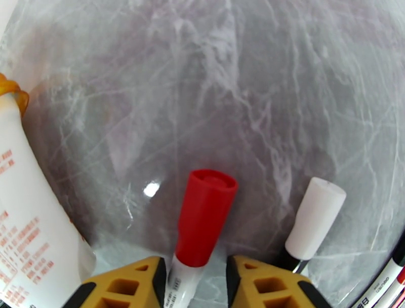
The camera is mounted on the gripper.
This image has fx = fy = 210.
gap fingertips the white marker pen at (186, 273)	13 mm
